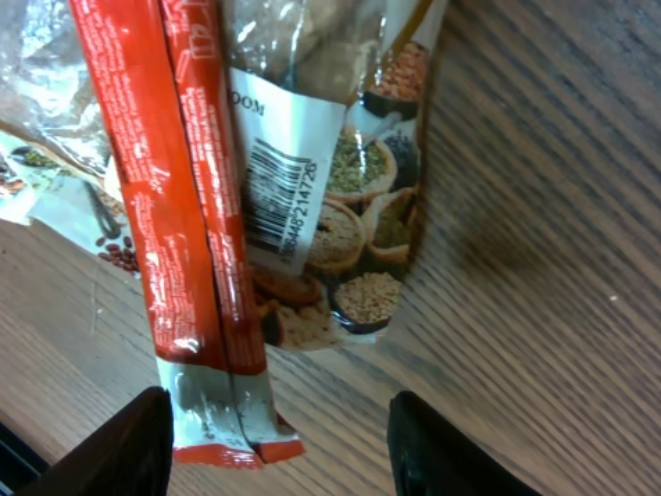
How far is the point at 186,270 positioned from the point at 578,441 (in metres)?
0.118

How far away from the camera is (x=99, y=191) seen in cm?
10.4

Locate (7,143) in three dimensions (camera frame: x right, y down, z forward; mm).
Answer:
(-78, -25, 101)

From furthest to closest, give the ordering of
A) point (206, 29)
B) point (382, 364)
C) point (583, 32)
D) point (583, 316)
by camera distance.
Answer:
point (382, 364) → point (583, 316) → point (583, 32) → point (206, 29)

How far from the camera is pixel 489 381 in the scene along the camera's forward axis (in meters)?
0.132

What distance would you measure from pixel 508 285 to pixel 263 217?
0.067m

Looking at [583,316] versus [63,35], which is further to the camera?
[583,316]

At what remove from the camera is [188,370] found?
9.5 centimetres

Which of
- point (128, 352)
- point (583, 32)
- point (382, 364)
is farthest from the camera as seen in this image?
point (128, 352)

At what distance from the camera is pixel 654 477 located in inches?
5.17

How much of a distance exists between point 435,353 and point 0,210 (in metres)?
0.129

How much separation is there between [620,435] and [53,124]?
163mm

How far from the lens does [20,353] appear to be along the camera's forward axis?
0.626 feet

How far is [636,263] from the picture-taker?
0.109 meters

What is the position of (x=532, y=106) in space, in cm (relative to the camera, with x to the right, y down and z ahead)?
(4.3, -3.0, 10.1)

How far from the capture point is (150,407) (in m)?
0.079

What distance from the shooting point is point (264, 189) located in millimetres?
88

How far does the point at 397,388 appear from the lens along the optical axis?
0.142 metres

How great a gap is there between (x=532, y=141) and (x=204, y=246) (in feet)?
0.245

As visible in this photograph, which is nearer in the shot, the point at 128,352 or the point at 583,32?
the point at 583,32

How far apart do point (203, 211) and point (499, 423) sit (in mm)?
108

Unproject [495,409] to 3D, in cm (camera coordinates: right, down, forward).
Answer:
(4.7, 4.7, 13.6)

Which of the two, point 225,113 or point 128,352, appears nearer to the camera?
point 225,113
